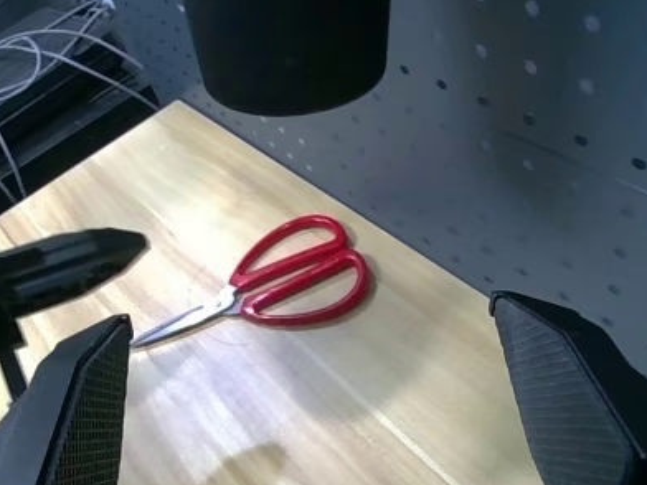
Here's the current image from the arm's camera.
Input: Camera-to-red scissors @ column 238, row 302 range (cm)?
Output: 41.9cm.
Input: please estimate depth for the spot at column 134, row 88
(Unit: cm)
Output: 79.8cm.
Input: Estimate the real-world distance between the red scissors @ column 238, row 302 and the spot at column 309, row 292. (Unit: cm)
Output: 4.7cm.
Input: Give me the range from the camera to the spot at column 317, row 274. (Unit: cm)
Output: 41.5cm.
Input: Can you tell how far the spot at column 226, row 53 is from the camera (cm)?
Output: 18.2cm.
